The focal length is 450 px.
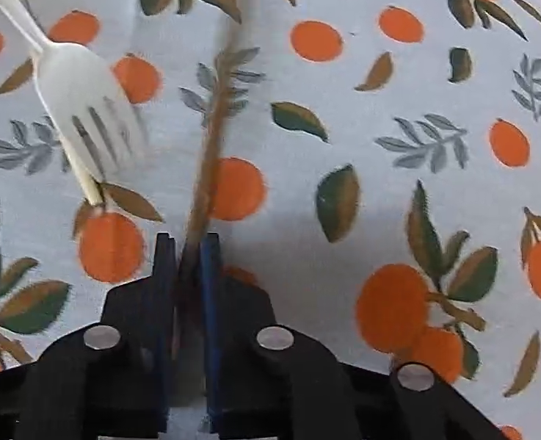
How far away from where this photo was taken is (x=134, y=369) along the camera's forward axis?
80 mm

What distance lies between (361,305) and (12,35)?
0.167 metres

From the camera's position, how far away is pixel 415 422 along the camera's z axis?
6.9 centimetres

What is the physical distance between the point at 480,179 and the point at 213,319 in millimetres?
114

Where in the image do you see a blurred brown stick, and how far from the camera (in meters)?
(217, 113), 0.151 meters

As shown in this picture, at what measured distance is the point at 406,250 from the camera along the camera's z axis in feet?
0.469

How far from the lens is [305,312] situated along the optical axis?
13.3 cm

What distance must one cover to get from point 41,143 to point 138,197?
1.60 inches

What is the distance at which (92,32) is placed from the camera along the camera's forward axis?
156mm

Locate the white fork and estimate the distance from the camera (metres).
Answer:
(72,76), 0.127 metres

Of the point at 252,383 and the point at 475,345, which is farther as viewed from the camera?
the point at 475,345

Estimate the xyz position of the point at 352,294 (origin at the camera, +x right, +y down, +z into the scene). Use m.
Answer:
(0.025, 0.023, 0.136)

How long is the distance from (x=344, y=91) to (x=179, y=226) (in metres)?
0.078

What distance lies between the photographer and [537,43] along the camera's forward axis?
18.7cm

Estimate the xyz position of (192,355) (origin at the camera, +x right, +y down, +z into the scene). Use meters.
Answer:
(-0.021, 0.039, 0.124)

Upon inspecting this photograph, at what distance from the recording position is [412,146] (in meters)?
0.156

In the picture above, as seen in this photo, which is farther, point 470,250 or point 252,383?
point 470,250

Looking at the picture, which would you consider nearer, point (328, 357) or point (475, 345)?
point (328, 357)

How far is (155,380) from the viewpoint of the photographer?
79mm
